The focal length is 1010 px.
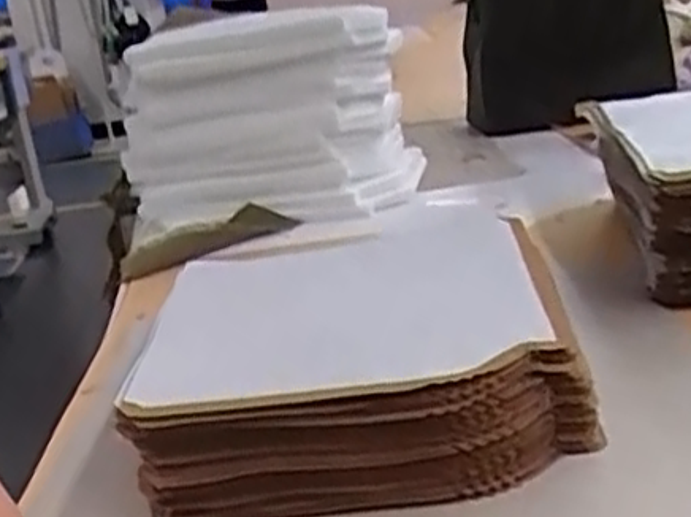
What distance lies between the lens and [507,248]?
0.62 m

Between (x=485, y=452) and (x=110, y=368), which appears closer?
(x=485, y=452)

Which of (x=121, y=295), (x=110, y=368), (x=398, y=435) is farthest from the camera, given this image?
(x=121, y=295)

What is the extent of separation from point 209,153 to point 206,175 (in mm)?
20

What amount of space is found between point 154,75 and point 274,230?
17.6 cm

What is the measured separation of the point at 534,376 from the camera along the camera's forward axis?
47.9 centimetres

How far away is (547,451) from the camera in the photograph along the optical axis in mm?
484

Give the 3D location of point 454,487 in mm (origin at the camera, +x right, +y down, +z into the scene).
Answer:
(50, 106, 467)

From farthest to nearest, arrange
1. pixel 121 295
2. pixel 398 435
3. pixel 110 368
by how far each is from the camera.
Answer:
1. pixel 121 295
2. pixel 110 368
3. pixel 398 435

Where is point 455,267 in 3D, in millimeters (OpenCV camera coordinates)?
(69, 6, 640)

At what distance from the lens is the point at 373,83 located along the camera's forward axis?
89.2cm

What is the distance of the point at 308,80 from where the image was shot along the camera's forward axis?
88.2cm

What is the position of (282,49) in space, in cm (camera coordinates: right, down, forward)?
(-5.5, -18.1, 89.1)

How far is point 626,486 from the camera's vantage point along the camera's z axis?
46.7 cm

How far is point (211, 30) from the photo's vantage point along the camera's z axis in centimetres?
92.9

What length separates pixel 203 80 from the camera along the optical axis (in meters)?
0.90

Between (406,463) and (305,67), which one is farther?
(305,67)

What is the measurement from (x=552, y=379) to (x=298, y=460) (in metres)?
0.13

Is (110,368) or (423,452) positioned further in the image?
(110,368)

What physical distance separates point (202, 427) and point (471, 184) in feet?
2.01

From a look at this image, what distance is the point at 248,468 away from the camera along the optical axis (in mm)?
465

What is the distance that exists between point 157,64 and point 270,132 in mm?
119

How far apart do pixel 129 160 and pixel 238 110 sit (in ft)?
0.37
